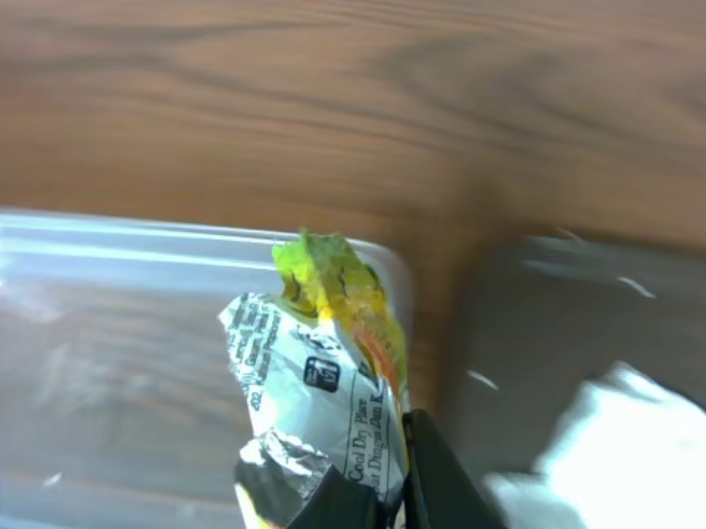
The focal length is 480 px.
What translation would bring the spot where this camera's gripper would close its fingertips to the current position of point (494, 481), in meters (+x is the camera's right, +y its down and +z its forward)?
(0.066, 0.078, 0.144)

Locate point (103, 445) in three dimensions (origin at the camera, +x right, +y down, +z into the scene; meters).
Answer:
(-0.142, 0.104, 0.285)

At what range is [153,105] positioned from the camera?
1.194 ft

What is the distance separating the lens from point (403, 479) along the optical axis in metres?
0.074

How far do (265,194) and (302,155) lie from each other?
0.120 ft

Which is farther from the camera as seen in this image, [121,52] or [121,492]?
[121,52]

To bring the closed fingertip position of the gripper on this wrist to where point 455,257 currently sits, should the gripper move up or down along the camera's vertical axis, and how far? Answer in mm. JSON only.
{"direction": "up", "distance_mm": 38}

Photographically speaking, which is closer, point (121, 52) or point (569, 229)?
point (569, 229)

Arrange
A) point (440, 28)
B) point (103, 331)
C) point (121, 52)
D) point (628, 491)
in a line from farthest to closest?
1. point (121, 52)
2. point (440, 28)
3. point (103, 331)
4. point (628, 491)

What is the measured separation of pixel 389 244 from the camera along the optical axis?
0.962 ft

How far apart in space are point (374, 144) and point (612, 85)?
0.531ft

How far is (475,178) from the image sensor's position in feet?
0.973

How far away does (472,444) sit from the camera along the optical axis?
247 mm

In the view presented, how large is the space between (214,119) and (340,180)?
0.108 meters

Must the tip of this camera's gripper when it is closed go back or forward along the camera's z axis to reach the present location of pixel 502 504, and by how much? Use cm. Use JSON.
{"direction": "forward", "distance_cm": 14.0}

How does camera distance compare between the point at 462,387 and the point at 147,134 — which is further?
the point at 147,134

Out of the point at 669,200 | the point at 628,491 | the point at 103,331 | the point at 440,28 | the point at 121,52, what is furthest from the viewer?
the point at 121,52

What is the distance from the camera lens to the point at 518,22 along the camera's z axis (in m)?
0.328

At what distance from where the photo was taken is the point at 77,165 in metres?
0.358

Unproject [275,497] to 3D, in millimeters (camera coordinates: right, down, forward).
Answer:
(-13, 40, 82)

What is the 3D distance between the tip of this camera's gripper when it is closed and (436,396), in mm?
172

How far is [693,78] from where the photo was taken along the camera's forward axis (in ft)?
0.952

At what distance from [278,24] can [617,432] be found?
35.6cm

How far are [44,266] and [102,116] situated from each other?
0.391ft

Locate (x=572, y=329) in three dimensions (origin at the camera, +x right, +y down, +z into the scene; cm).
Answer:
(12.2, 3.6, 25.5)

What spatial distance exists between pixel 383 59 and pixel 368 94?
31 millimetres

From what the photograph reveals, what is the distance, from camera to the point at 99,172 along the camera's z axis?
1.156ft
